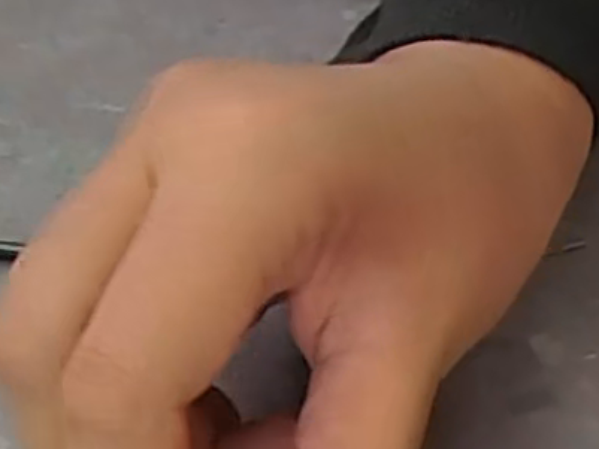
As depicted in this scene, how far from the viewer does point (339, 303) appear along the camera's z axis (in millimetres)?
153

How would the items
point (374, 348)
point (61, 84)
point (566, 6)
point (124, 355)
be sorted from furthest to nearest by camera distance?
point (61, 84)
point (566, 6)
point (374, 348)
point (124, 355)

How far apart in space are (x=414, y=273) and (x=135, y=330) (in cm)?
4.8

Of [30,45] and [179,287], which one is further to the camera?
[30,45]

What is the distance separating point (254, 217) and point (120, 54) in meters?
0.149

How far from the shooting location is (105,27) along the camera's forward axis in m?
0.270

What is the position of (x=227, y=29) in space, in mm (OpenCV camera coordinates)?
(-21, -57, 267)

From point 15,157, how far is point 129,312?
0.129 m

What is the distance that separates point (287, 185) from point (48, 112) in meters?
0.136

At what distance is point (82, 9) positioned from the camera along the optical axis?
0.898 feet

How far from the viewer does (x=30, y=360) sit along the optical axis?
12.6 centimetres

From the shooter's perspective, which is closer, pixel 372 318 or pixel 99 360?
pixel 99 360

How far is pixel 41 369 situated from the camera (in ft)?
0.414

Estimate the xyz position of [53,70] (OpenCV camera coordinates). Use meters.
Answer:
(-0.069, -0.043, 0.258)

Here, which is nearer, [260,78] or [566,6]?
[260,78]

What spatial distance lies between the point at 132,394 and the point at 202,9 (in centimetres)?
17.2

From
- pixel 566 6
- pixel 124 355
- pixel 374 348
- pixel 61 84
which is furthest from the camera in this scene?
pixel 61 84

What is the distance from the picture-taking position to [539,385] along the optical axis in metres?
0.198

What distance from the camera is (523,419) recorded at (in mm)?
194

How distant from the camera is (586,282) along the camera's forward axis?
0.212 metres

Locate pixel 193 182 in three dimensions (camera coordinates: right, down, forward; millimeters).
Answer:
(-15, -6, 132)

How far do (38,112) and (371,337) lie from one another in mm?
135

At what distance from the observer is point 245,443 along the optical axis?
15.9cm
